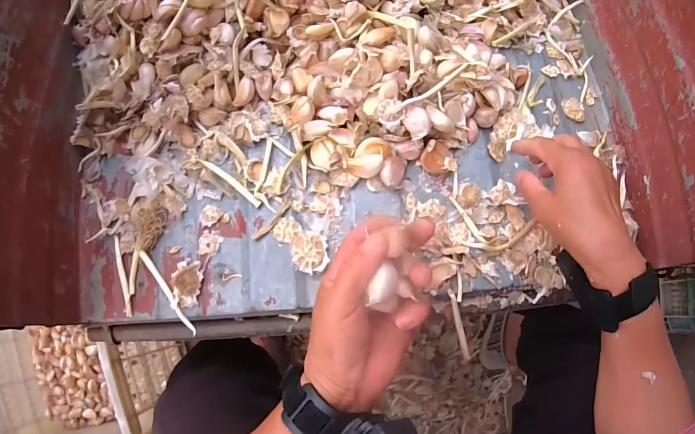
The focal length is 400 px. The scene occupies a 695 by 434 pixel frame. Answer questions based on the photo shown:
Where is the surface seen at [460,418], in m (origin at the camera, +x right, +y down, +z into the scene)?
(0.213, 0.387, 0.665)

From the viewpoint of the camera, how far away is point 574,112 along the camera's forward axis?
366mm

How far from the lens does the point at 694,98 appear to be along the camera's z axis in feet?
0.76

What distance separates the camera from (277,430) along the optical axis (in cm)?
23.6

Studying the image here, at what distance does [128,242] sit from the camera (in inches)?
13.51

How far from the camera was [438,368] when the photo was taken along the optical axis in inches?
25.91

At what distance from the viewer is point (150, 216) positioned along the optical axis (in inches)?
13.07

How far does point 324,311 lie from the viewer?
0.767 ft

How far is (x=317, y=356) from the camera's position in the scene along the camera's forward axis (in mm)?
238

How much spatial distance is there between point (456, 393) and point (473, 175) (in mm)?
493

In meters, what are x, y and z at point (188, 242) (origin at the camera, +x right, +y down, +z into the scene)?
(-0.147, 0.020, 0.343)

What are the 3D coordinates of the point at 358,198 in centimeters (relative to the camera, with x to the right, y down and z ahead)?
(1.0, -1.7, 34.9)

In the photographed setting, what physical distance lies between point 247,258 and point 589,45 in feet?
1.46

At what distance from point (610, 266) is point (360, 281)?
170 mm

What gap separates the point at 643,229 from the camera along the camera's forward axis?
1.040ft
